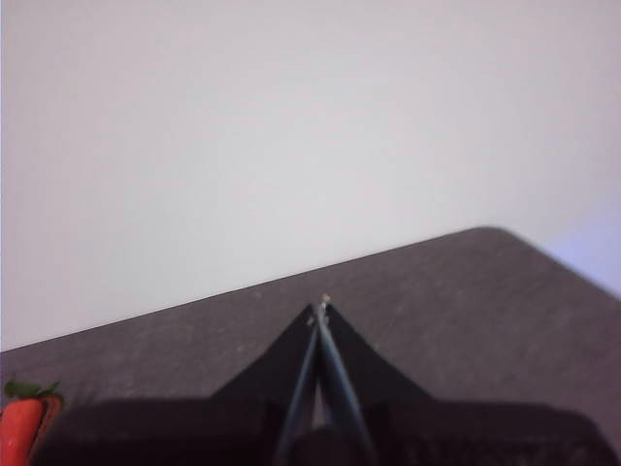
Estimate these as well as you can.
1. Please report the distance between the lens and the spot at (8, 378).
[1] 116.2 cm [2] 71.7 cm
[2]
2. Can you tell how far the spot at (502, 186) is from the camera?
[1] 85.4 cm [2] 59.3 cm
[1]
3. At what distance from the camera does the spot at (224, 126) appear?
[1] 71.0 cm [2] 142.9 cm
[1]
4. From the camera, how far is the spot at (470, 49)?
[1] 38.7 cm [2] 72.6 cm
[2]
5. Check which of the spot at (167, 294) and the spot at (351, 365) is farther from the camera.
[1] the spot at (351, 365) [2] the spot at (167, 294)
[2]
